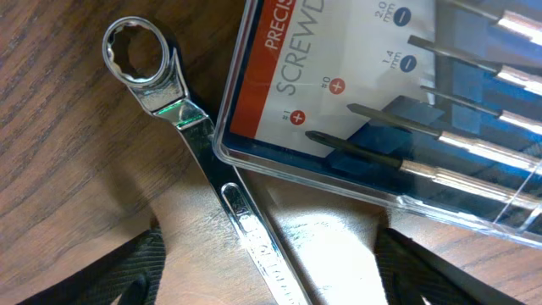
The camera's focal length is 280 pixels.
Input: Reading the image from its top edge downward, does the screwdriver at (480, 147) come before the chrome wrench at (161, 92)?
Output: No.
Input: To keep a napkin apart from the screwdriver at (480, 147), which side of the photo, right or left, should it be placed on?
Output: Left.
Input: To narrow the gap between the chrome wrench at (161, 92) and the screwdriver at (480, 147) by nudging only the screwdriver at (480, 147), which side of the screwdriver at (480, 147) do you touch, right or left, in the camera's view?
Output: Right.
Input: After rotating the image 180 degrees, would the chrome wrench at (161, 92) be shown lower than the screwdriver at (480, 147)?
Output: Yes.
